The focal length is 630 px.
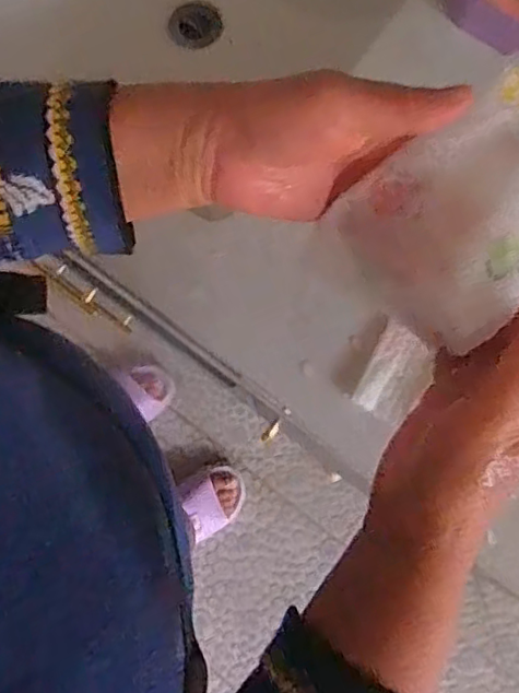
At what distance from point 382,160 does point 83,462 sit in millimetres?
213

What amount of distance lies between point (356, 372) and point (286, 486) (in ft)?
2.761

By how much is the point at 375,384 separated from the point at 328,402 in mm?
34

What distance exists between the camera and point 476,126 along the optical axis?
0.262 meters

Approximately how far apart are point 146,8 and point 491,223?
1.871 ft

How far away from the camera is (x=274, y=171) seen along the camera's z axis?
0.285 metres

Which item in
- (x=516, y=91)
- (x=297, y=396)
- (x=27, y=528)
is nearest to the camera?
(x=516, y=91)

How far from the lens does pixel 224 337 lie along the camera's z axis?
45.0cm

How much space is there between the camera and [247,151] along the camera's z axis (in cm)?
27.7

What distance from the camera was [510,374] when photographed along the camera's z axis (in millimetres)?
265

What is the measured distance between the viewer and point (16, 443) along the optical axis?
0.975 feet

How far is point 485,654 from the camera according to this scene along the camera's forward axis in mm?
1199

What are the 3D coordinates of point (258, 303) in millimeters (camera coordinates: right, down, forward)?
(0, -33, 450)

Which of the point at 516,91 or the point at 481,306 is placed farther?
the point at 481,306

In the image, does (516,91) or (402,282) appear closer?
(516,91)

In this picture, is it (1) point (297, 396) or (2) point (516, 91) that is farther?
(1) point (297, 396)

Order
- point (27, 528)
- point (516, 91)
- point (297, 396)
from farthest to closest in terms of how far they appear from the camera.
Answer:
point (297, 396), point (27, 528), point (516, 91)

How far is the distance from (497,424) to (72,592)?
190mm

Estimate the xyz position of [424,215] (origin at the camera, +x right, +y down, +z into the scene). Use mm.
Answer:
(76, -61, 281)

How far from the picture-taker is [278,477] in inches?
49.10

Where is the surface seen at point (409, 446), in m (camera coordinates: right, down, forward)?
(0.071, 0.045, 0.305)

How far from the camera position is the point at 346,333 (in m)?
0.440

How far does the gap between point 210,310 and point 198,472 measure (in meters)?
0.820
